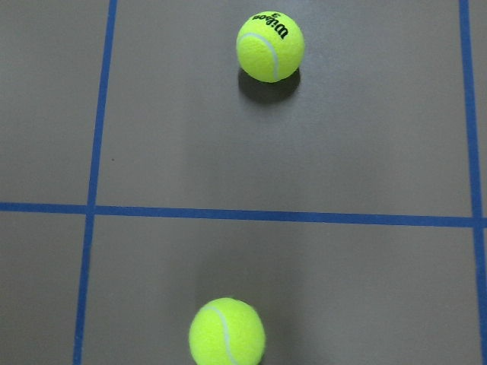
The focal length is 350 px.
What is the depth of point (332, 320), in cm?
34.9
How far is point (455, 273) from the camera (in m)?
0.343
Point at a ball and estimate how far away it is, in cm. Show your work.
Position in the image: (227, 336)
Opposite edges: (189, 331), (263, 331)
Apparent span = 263 − 189 = 74 px
Real span ≈ 6.6 cm
Distance = focal length × real span ÷ apparent span = 350 × 6.6 ÷ 74 = 31.2 cm
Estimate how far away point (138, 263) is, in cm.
37.9
